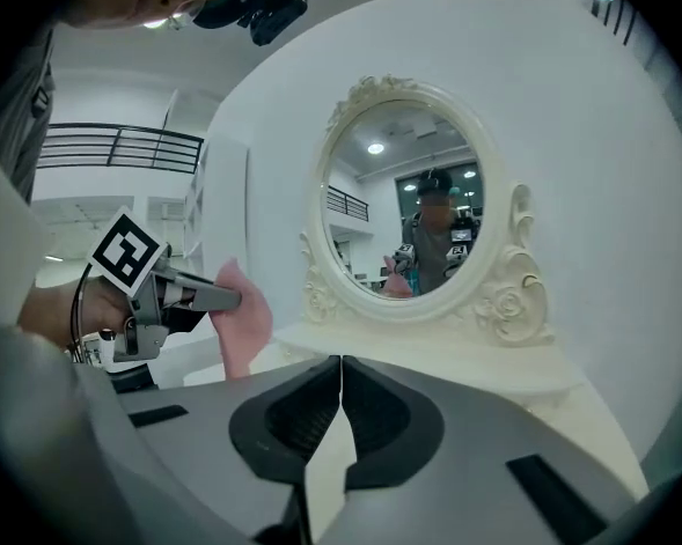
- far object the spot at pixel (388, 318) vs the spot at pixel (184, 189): the spot at pixel (184, 189)
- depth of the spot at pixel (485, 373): 21.8 centimetres
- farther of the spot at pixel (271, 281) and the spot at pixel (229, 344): the spot at pixel (271, 281)
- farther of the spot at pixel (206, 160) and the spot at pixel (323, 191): the spot at pixel (206, 160)
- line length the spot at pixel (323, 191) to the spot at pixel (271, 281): 49.1 centimetres
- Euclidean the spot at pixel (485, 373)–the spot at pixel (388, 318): 23.9 centimetres
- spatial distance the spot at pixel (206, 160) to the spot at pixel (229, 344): 115.7 centimetres
